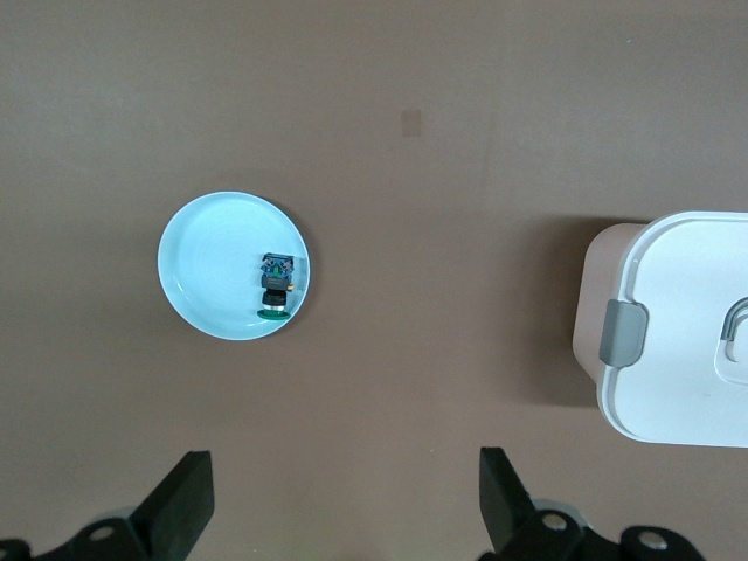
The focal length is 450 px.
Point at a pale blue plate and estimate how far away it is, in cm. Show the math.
Position in the image: (216, 240)
Edge pixels: (182, 317), (285, 214)
Size in the image = sqrt((285 - 182)^2 + (317 - 214)^2) = 146 px
True size ≈ 18.5 cm
Distance from the camera = focal length * true size / size in the image = 450 * 18.5 / 146 = 57.0 cm
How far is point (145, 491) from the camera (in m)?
0.643
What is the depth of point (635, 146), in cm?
54.1
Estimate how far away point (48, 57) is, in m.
0.516
